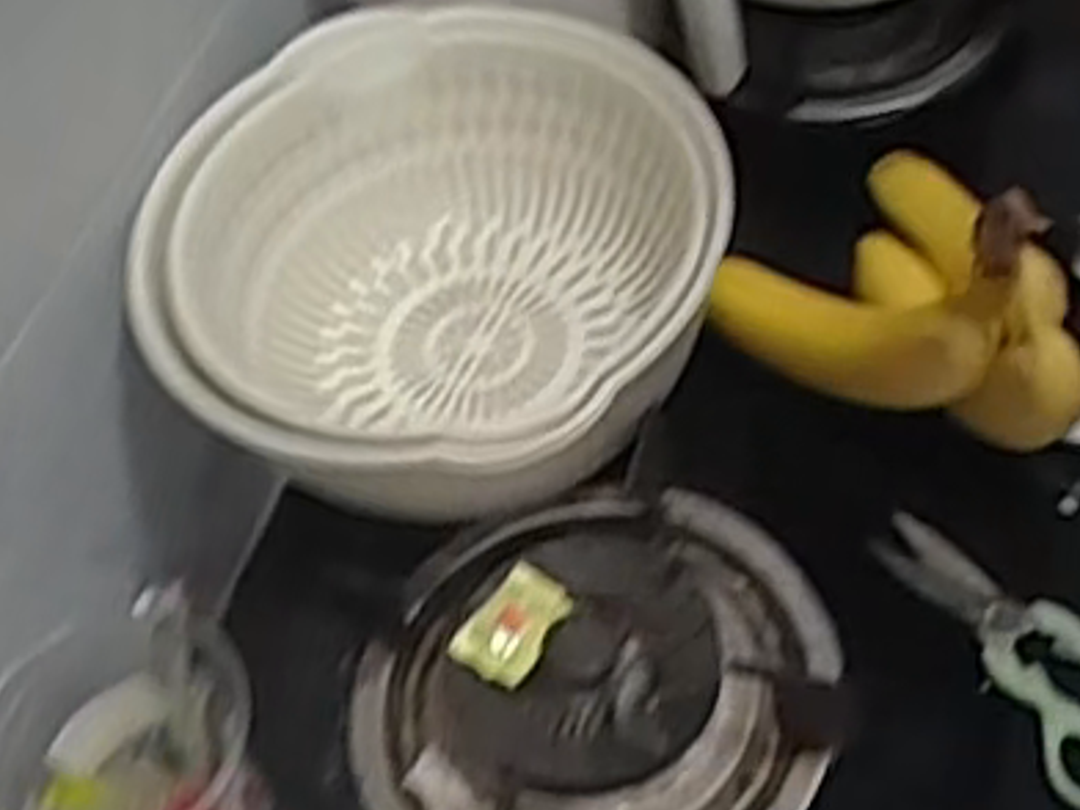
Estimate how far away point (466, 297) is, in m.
0.665
